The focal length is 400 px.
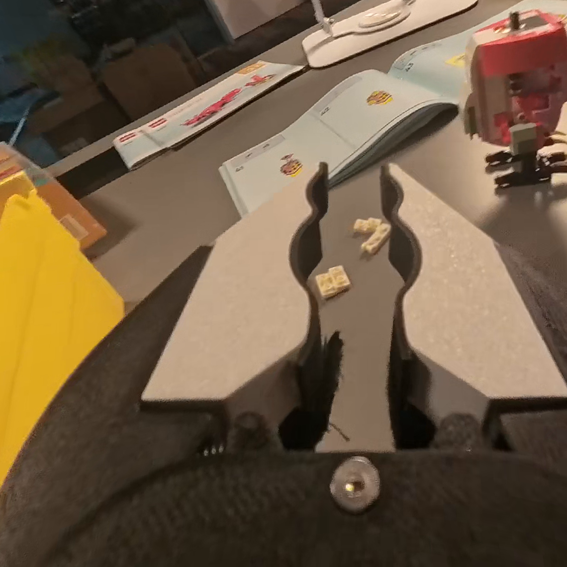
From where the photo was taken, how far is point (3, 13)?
12.854ft

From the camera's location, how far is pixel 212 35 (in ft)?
12.249

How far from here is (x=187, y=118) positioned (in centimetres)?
51.1

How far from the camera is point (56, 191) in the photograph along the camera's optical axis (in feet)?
1.165

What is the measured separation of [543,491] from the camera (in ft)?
0.164

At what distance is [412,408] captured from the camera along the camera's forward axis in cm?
17.1

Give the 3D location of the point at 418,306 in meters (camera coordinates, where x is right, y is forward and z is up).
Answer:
(0.027, 0.078, -0.004)

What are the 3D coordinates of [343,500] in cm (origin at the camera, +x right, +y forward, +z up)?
(0.8, 5.5, -2.6)

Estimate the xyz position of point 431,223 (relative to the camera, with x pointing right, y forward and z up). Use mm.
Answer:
(38, 97, 16)

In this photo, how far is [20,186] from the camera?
25.3 centimetres

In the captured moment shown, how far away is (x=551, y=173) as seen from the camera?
0.648 ft

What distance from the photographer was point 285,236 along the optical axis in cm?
9.9
